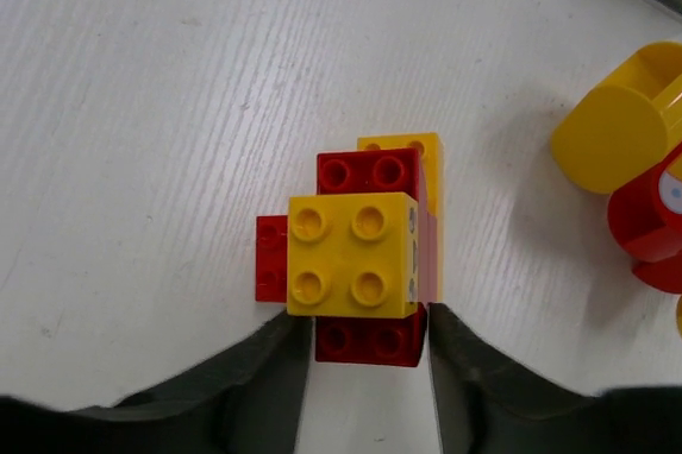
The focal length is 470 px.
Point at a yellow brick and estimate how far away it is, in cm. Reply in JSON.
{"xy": [352, 243], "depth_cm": 11.4}
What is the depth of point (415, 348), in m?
0.128
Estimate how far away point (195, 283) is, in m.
0.177
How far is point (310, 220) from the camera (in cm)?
11.7
